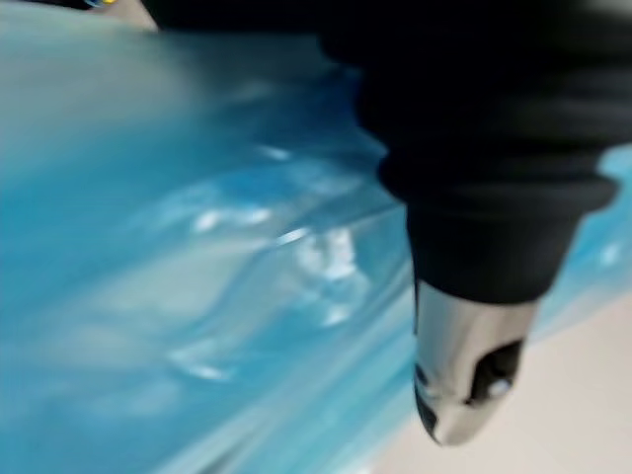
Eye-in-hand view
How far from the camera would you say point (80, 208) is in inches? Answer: Roughly 3.7 in.
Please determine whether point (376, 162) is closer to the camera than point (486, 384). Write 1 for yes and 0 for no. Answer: 0
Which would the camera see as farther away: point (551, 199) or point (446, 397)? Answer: My answer is point (446, 397).
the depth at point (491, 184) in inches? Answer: About 2.3 in.
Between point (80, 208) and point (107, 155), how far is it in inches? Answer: Best guess: 0.7 in.
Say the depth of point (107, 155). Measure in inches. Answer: Somewhere near 3.8 in.
